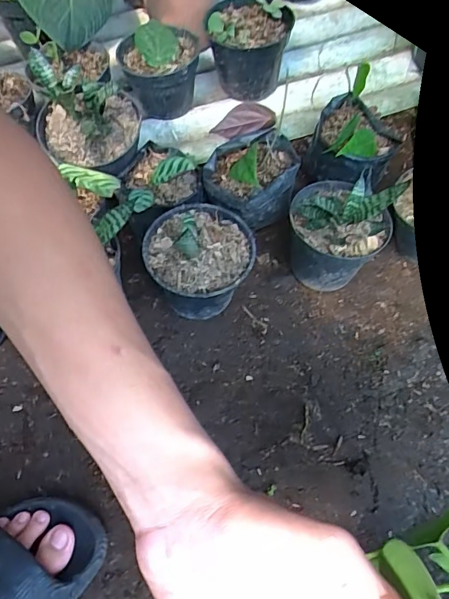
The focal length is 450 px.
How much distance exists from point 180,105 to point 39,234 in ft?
1.776

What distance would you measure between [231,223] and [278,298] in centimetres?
12.2

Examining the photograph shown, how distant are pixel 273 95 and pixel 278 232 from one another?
0.257m

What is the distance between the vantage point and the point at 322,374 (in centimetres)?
54.2

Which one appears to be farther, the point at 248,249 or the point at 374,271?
the point at 374,271

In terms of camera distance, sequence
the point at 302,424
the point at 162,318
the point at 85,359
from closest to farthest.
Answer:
the point at 85,359 → the point at 302,424 → the point at 162,318

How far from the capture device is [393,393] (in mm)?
528

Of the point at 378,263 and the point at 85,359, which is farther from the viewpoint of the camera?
the point at 378,263

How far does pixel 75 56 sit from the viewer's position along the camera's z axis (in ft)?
2.140

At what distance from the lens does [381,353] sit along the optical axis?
1.802ft

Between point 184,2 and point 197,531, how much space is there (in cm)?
77.8

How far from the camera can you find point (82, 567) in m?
0.423

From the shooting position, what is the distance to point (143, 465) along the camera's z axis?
0.689ft

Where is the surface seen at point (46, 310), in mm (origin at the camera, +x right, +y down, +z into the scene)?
(-86, 5, 218)

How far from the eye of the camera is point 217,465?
21.1cm

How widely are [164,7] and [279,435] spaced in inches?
26.46

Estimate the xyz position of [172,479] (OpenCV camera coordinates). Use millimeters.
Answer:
(-24, 83, 207)

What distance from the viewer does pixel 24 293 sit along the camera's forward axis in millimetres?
219

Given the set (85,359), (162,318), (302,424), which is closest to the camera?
(85,359)

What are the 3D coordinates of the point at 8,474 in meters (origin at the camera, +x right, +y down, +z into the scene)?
(-0.237, 0.192, 0.496)

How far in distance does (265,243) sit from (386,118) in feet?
1.034

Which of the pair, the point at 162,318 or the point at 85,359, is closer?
the point at 85,359

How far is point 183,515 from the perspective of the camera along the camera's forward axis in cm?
20.2
